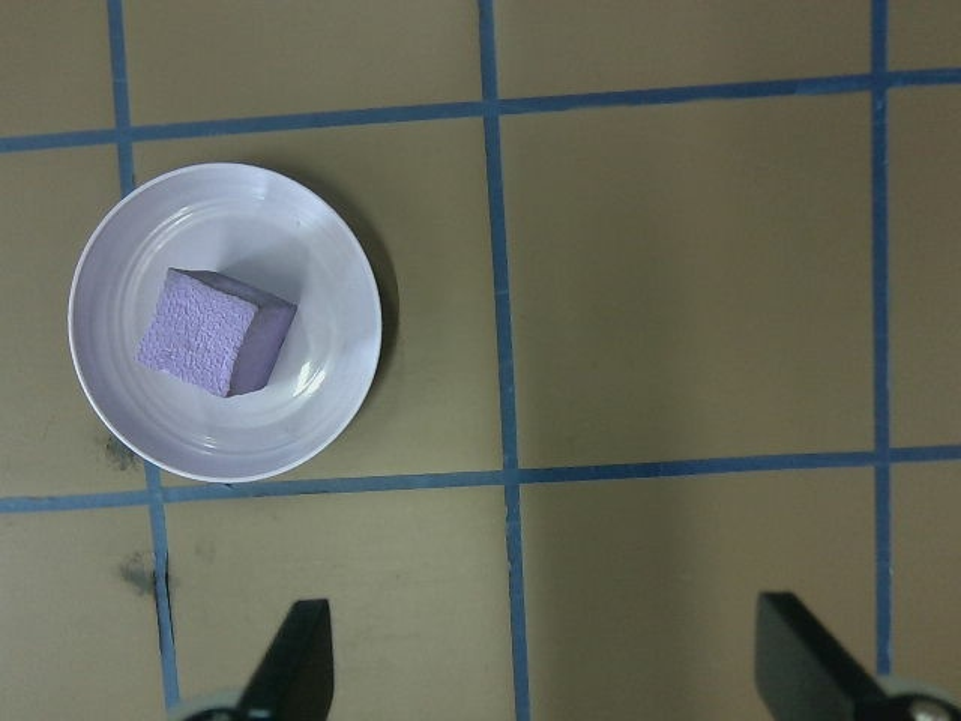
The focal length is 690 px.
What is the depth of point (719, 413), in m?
0.446
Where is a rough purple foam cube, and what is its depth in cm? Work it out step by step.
Location: (215, 337)
Opposite edges: (157, 310), (277, 357)
Size in pixels = sqrt((277 - 157)^2 + (357 - 310)^2) = 129 px
Actual size: about 7.8 cm
Depth = focal length * actual size / size in pixels = 690 * 7.8 / 129 = 41.7 cm
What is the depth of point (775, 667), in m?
0.134
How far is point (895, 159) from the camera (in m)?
0.432
